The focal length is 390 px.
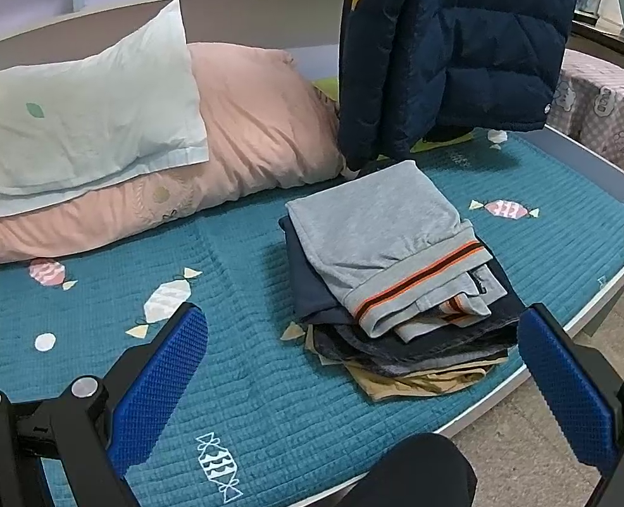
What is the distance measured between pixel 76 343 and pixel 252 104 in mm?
517

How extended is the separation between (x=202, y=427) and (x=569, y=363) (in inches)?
17.45

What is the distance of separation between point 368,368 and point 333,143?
1.437ft

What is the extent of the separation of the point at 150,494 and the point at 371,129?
631 mm

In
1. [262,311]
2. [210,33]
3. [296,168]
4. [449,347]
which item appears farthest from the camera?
[210,33]

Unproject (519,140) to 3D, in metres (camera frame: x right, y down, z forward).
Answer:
(0.586, -0.310, 0.958)

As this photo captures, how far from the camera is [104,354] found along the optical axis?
49.9 cm

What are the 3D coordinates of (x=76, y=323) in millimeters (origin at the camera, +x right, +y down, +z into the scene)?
(-377, 121, 535)

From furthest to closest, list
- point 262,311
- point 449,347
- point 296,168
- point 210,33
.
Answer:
point 210,33
point 296,168
point 262,311
point 449,347

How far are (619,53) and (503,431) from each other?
5.223ft

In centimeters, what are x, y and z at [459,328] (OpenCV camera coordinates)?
(17.4, 9.4, 44.1)

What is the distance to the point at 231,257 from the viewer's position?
0.641 meters

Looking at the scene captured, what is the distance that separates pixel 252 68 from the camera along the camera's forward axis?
29.11 inches

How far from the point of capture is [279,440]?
1.372ft

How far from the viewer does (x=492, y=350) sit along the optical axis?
0.449 m

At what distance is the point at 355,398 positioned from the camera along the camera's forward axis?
46.2 cm

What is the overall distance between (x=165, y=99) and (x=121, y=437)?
25.57 inches

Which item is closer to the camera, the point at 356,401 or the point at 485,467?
the point at 356,401

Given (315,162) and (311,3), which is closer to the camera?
(315,162)

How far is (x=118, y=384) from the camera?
0.080m

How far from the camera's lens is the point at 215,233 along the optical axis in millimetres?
686

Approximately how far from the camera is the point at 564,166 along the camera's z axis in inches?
34.02

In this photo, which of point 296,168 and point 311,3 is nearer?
point 296,168
